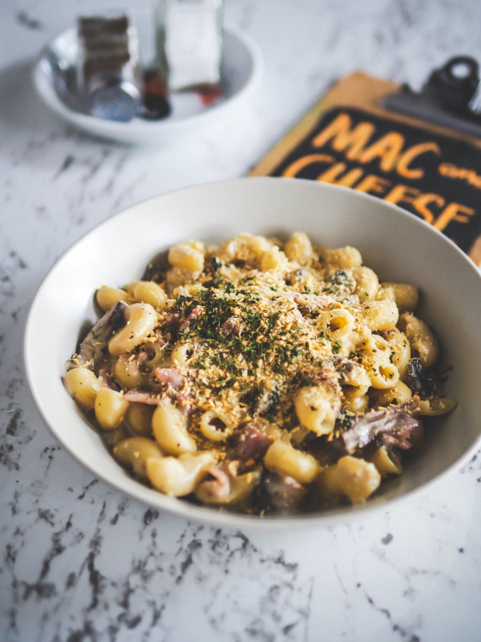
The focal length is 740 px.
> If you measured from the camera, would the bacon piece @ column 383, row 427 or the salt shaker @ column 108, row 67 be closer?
The bacon piece is the nearer one.
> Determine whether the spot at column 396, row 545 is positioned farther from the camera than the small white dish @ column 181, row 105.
no
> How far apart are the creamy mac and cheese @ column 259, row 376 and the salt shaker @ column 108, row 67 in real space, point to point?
approx 25.5 cm
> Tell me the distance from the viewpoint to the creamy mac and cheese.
Depth: 33.1 cm.
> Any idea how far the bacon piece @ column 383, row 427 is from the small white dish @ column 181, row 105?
Straight line: 29.2 cm.
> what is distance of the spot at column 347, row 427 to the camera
32.3 cm.
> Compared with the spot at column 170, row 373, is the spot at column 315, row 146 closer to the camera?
no
